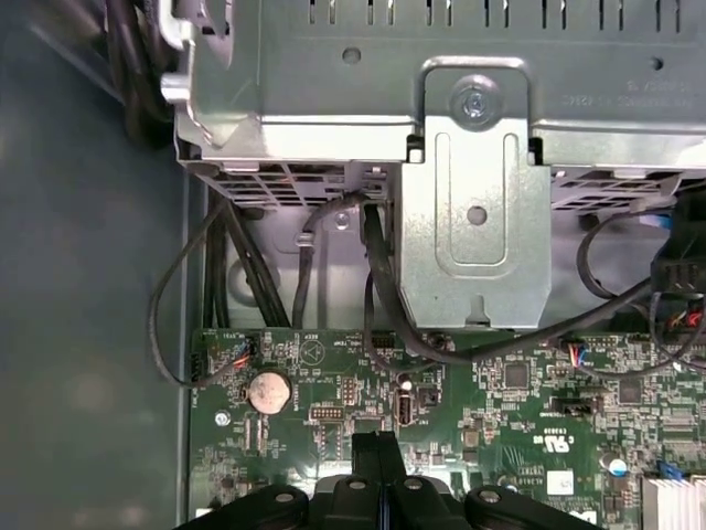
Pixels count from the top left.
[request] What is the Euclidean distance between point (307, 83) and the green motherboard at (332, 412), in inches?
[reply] It comes to 6.0 in.
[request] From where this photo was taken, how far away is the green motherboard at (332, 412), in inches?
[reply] The camera is 8.5 in from the green motherboard at (332, 412).
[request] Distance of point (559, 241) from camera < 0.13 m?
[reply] No
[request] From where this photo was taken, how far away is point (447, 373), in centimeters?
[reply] The depth is 21.8 cm.
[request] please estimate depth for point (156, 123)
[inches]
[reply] Depth: 6.0 in.
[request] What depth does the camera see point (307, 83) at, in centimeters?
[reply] Roughly 13.9 cm.
